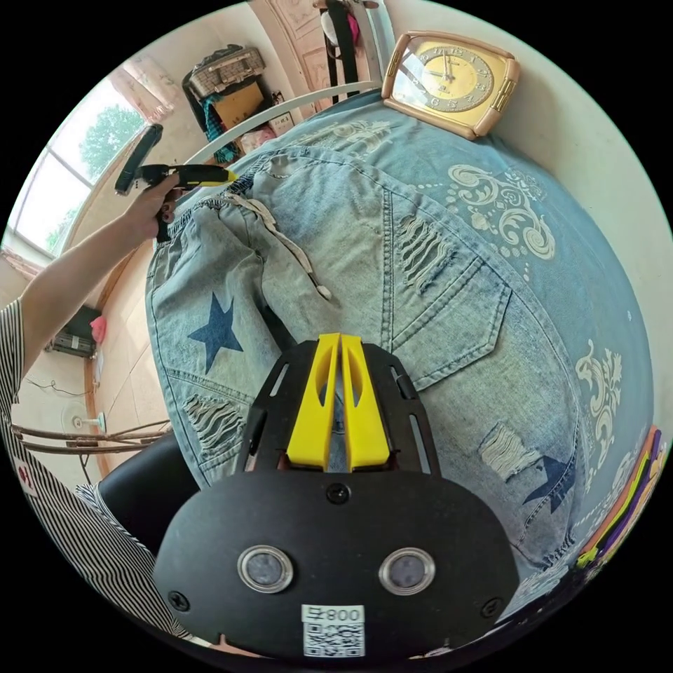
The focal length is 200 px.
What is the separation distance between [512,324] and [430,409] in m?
0.14

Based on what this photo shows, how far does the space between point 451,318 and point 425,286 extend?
44mm

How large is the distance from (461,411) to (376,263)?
181 millimetres

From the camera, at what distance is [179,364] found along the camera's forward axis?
229 mm

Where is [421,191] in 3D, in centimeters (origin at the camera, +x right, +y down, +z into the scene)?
(12.2, -22.4, 22.6)

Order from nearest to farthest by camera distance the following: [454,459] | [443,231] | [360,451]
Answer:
1. [360,451]
2. [454,459]
3. [443,231]

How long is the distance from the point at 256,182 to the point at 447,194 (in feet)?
1.05

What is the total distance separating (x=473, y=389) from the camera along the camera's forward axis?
168 millimetres

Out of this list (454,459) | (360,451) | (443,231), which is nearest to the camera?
(360,451)

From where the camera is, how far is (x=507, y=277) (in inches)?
7.05

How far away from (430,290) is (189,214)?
445 mm

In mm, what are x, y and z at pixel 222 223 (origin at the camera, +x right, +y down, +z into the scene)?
(-183, -185, 243)

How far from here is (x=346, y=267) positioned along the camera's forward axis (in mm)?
209

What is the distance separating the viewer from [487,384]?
0.17 metres

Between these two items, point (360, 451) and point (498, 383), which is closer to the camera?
point (360, 451)

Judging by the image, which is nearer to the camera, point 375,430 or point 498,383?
point 375,430

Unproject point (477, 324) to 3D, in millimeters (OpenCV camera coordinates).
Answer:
(145, -19, 178)

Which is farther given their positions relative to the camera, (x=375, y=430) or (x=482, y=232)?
(x=482, y=232)

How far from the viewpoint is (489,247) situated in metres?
0.19

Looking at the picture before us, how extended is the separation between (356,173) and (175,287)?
34.2 centimetres

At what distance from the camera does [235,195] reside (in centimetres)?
26.3

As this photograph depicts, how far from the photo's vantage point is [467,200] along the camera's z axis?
208 millimetres

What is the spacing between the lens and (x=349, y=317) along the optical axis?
0.19 m
